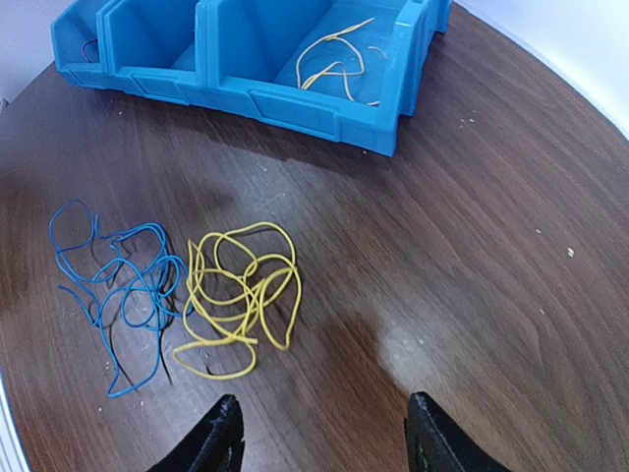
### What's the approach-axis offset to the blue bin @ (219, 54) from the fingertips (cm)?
19.4 centimeters.

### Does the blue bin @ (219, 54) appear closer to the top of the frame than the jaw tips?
Yes.

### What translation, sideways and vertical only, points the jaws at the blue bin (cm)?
Left: 7.8 centimeters; up: 12.3 centimeters.

